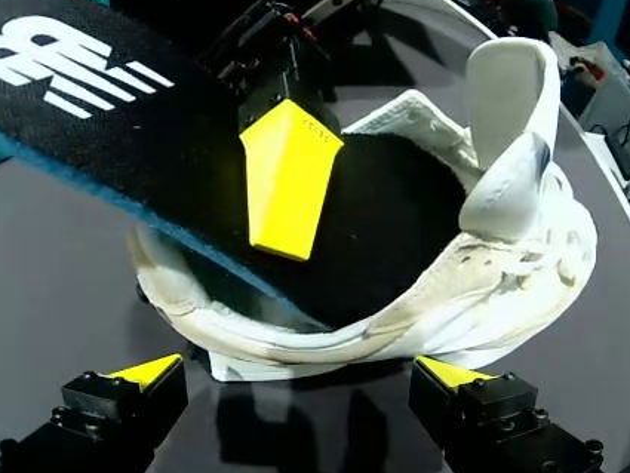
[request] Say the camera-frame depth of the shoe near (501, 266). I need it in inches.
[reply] 4.0 in
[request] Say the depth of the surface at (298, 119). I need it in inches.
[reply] 3.1 in
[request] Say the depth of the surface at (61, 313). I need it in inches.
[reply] 7.4 in
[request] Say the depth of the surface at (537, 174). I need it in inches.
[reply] 2.6 in
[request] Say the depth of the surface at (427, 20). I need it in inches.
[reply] 17.4 in
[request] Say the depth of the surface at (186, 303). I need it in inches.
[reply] 3.9 in
